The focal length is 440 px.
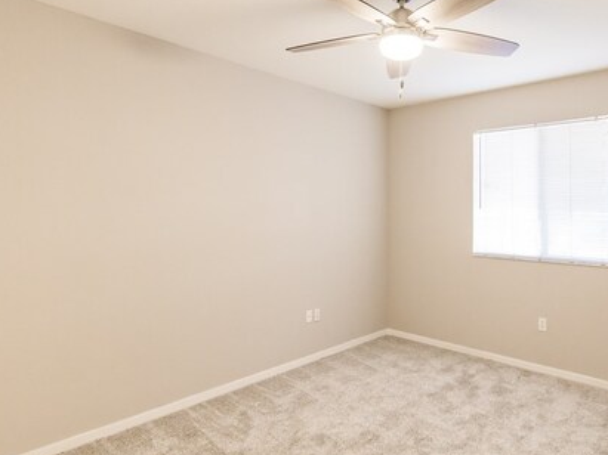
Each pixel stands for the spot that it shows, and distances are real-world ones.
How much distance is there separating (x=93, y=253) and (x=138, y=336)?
624 millimetres

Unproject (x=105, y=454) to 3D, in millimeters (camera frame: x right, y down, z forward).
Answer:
(-1099, 1288, 2781)

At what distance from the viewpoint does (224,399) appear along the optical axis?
3.44 meters

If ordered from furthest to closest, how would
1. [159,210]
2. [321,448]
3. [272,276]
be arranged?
[272,276]
[159,210]
[321,448]

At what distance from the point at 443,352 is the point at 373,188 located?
5.97 ft

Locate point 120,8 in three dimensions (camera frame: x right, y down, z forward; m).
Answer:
(-1.02, -1.25, 2.66)

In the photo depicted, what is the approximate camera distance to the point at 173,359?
3307mm

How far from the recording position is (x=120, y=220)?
303 centimetres

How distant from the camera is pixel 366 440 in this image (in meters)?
2.70

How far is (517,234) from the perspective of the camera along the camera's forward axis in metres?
3.78

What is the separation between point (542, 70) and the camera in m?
3.21

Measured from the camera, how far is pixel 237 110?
11.7 feet

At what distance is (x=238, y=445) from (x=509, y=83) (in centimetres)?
346

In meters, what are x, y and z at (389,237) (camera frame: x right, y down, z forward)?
(0.98, 0.10, 4.86)

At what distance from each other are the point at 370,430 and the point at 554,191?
2.43 m

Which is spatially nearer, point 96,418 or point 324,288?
point 96,418

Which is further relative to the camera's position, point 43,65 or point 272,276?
point 272,276

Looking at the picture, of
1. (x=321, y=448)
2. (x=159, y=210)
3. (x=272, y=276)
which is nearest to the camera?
(x=321, y=448)

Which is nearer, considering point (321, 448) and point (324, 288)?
point (321, 448)

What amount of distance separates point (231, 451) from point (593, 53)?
3499 millimetres

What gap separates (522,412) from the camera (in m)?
2.90

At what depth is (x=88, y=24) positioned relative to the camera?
282cm

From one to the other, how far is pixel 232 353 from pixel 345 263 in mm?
1412
